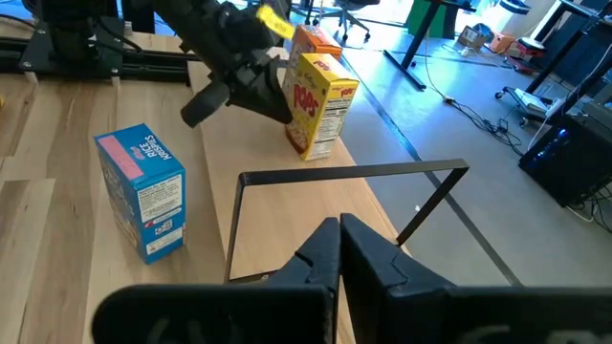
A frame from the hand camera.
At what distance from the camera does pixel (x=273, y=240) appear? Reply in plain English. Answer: It's 12.7 in away.
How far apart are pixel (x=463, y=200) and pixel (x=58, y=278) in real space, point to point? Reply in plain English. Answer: Roughly 79.4 in in a straight line.
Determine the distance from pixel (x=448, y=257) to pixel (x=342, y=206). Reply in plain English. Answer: The distance is about 54.7 in.
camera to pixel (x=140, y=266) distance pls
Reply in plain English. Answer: I'd estimate 12.3 in.
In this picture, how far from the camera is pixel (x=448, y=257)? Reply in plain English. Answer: It's 61.0 in away.
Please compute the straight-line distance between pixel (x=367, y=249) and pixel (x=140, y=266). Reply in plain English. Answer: Somewhere around 12.3 in.
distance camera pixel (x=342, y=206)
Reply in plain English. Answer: It's about 15.1 in away.
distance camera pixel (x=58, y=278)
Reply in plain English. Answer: That's 11.2 in.
